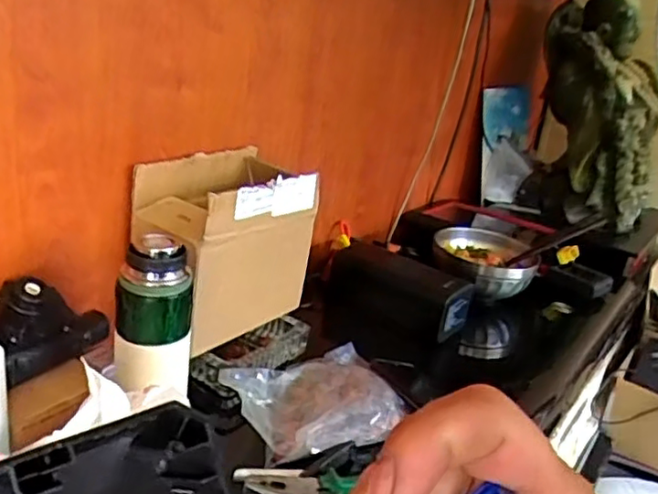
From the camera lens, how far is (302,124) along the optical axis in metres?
0.975

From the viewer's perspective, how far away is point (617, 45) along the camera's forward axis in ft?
4.006

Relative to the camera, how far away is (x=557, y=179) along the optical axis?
1.344 meters

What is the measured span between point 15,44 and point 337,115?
0.528 meters

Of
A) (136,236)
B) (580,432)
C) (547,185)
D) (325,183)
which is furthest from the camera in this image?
(547,185)

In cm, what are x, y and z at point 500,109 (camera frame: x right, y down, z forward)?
(36.1, -29.0, 133.8)

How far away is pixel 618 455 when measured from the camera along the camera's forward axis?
1.258m

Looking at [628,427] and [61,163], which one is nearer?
[61,163]

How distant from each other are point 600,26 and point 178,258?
3.322 ft

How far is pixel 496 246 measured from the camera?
1.035 metres

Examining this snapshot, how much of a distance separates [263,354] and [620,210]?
855 mm

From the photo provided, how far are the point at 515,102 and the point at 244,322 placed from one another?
929 millimetres

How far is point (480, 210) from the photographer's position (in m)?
1.299

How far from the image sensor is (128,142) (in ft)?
2.140

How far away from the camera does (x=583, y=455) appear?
1.213 meters

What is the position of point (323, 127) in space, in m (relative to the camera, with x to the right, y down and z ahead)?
(-0.008, -0.186, 0.991)

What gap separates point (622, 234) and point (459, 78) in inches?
19.93

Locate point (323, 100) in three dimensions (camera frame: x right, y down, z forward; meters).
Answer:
(-0.009, -0.214, 0.928)

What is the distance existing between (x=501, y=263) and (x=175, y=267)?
0.612 m

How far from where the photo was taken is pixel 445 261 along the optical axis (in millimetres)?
937

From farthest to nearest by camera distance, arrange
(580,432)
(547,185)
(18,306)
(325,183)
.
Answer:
(547,185) > (580,432) > (325,183) > (18,306)

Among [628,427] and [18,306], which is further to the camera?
[628,427]
